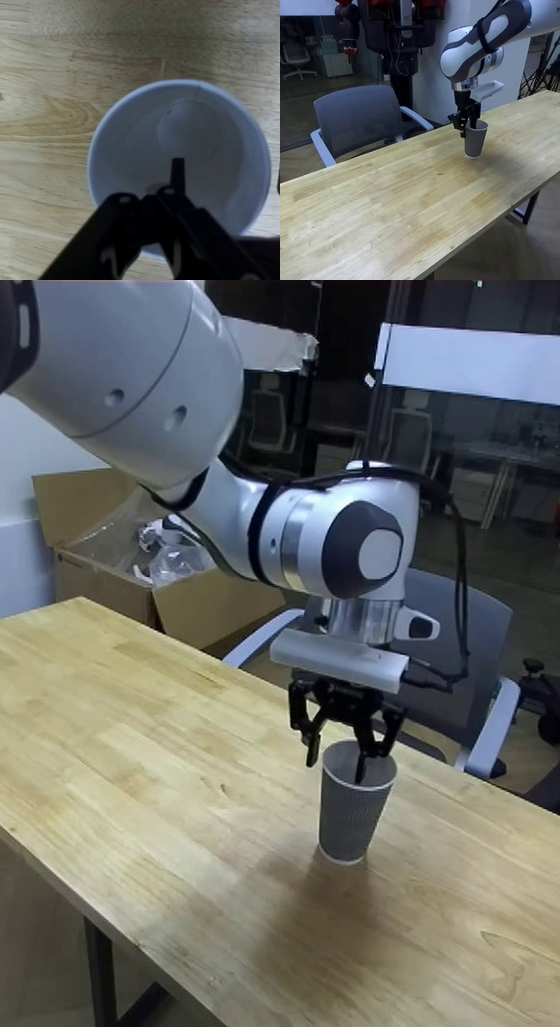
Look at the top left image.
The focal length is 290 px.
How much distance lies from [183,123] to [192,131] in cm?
1.1

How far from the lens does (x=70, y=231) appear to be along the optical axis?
310 millimetres

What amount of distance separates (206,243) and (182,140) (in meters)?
0.17

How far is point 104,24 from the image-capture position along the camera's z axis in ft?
0.86

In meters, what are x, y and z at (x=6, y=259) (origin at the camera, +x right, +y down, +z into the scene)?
(-0.141, 0.129, 0.332)

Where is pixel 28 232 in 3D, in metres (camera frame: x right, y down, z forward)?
(-0.115, 0.097, 0.320)

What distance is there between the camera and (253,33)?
0.781ft

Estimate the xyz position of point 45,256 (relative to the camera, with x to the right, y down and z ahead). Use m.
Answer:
(-0.099, 0.124, 0.322)

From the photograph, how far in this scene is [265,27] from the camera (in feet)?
0.77

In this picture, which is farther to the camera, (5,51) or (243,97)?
(5,51)

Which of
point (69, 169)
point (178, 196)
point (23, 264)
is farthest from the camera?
point (23, 264)

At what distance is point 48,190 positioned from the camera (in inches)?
12.03

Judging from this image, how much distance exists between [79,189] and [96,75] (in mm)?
114

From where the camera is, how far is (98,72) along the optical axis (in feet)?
0.89

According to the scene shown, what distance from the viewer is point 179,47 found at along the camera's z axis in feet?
0.83

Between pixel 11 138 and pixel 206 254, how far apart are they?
268 mm

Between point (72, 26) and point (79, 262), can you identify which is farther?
point (72, 26)

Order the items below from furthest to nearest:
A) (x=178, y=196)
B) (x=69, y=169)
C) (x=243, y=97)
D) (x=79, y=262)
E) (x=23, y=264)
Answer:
(x=23, y=264) → (x=69, y=169) → (x=243, y=97) → (x=178, y=196) → (x=79, y=262)

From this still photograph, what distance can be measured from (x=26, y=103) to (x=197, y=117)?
165 mm

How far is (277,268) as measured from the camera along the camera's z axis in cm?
7.9

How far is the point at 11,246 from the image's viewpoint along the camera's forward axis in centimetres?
32.7

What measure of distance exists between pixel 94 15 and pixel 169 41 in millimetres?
71

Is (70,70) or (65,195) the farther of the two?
(65,195)
